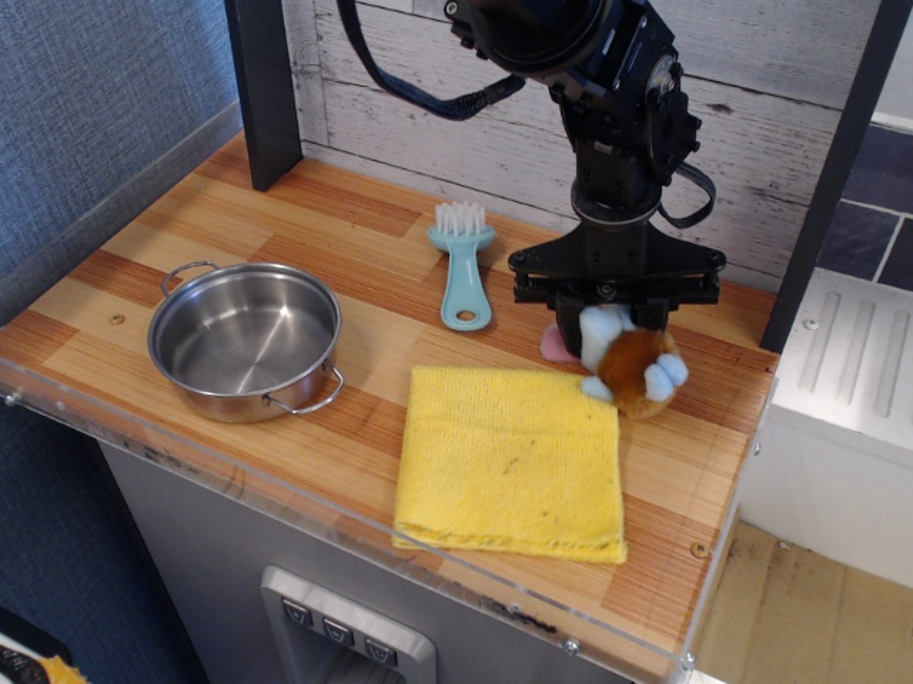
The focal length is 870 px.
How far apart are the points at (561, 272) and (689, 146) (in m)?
0.085
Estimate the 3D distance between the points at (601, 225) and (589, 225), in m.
0.012
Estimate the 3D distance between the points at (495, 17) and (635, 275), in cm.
18.3
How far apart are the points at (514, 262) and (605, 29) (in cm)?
17.6
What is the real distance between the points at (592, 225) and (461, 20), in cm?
12.3
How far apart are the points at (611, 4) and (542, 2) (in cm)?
2.6
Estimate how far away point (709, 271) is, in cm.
41.3
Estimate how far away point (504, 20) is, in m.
0.258
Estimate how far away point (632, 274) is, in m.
0.413
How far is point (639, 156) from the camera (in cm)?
35.4
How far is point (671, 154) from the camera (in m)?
0.361
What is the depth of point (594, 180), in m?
0.374
